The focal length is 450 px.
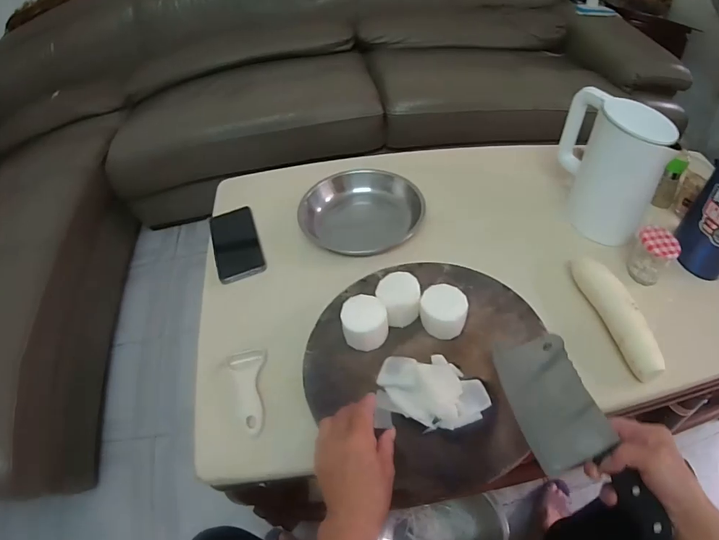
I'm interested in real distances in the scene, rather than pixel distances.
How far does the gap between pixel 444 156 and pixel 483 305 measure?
16.55 inches

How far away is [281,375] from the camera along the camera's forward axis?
1.839 feet

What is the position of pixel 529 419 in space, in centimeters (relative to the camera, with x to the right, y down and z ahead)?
(16.8, 14.6, 40.2)

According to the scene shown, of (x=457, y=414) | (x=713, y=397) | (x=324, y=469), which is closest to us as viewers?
(x=324, y=469)

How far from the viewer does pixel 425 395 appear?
0.480 m

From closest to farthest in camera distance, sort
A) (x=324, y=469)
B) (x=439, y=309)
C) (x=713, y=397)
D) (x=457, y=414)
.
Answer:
1. (x=324, y=469)
2. (x=457, y=414)
3. (x=439, y=309)
4. (x=713, y=397)

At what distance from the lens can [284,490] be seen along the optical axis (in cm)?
72.1

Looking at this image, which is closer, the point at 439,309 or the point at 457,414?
the point at 457,414

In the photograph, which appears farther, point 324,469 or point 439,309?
point 439,309

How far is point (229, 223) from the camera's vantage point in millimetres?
771

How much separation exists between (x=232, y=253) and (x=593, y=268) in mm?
572

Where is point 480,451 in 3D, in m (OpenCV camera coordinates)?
(0.131, 0.197, 0.446)

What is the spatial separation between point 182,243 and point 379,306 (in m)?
1.171

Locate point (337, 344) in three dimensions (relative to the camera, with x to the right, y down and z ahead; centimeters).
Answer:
(-2.8, 9.2, 55.0)

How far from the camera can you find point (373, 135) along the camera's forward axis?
1296 mm

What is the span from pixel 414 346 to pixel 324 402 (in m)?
0.132

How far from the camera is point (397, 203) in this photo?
72.9 centimetres

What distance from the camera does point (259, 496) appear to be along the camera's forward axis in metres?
0.695

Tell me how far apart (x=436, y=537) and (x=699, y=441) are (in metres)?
0.794

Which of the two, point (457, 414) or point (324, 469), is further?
point (457, 414)

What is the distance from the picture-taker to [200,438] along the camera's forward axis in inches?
20.43

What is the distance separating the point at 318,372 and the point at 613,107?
590 mm

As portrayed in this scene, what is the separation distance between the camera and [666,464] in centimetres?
26.5
